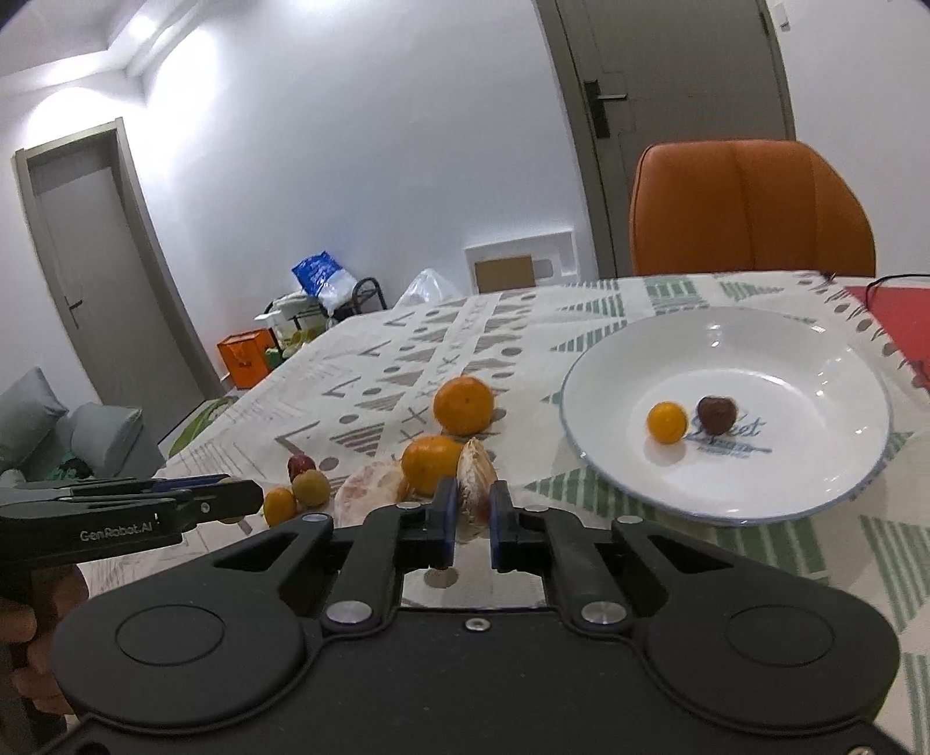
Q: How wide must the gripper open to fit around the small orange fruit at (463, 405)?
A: 4.2 centimeters
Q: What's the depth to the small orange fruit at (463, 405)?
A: 29.5 centimeters
